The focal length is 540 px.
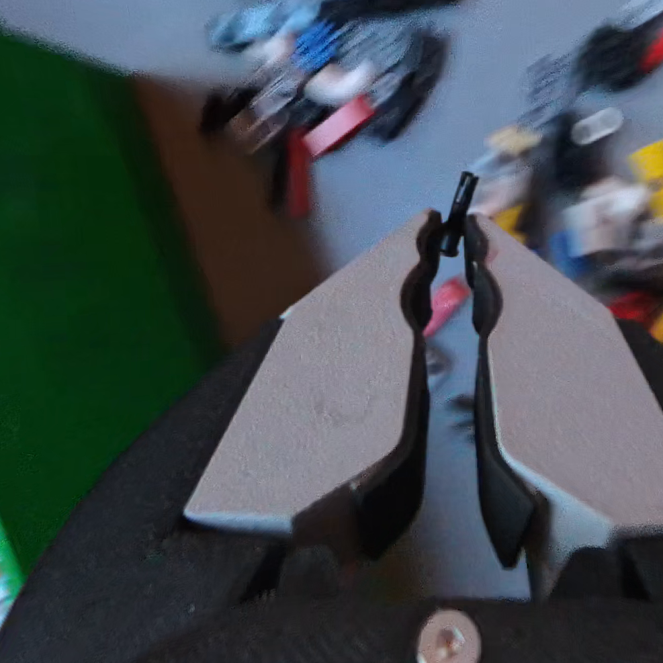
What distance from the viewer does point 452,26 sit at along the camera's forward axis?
0.523 feet

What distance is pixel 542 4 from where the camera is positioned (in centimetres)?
14.6

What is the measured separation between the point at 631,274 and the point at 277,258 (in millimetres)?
127

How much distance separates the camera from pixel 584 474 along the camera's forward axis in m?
0.066

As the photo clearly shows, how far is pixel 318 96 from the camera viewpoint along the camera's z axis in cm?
18.0

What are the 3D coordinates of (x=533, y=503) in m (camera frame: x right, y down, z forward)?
(0.026, 0.021, 0.067)

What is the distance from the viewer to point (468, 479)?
0.204 metres

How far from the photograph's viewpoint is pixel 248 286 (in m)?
0.219

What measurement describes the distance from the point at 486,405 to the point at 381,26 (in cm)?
14.1

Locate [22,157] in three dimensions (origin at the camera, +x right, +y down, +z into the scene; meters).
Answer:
(-0.079, -0.049, 0.164)

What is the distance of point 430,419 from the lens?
0.204m

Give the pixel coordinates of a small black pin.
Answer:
(457, 210)

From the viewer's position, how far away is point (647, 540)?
5.9 centimetres
